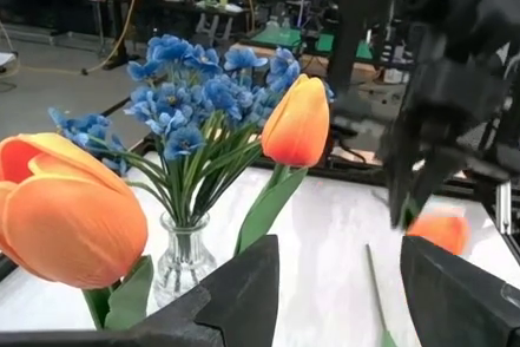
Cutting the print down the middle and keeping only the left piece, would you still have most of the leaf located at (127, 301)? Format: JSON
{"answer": "yes"}
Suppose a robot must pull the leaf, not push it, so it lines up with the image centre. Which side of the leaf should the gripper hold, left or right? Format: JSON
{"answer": "right"}
